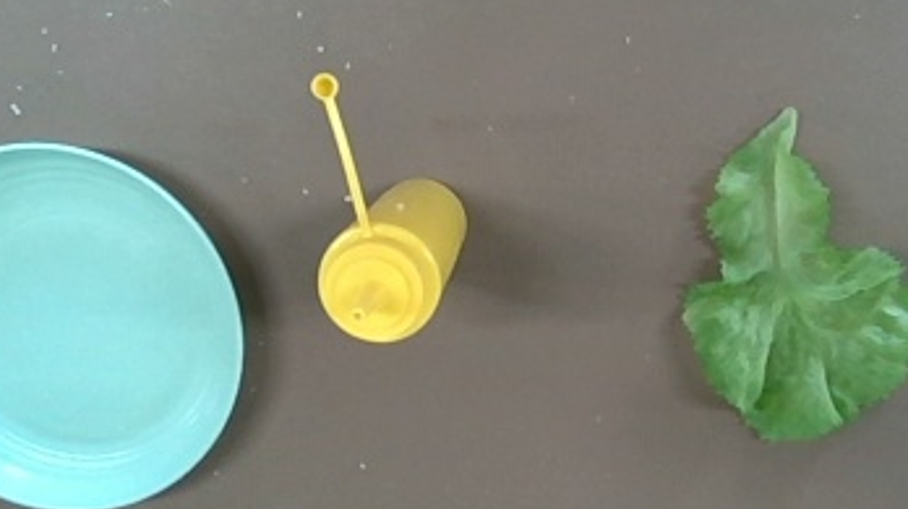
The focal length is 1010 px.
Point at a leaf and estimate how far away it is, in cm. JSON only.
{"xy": [810, 335], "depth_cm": 52.5}
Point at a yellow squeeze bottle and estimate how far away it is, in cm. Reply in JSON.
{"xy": [387, 270], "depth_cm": 37.6}
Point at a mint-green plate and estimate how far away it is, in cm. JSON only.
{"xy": [56, 340], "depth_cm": 54.3}
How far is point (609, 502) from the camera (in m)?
0.559
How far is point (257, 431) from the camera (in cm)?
55.6
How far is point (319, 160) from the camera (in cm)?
52.4
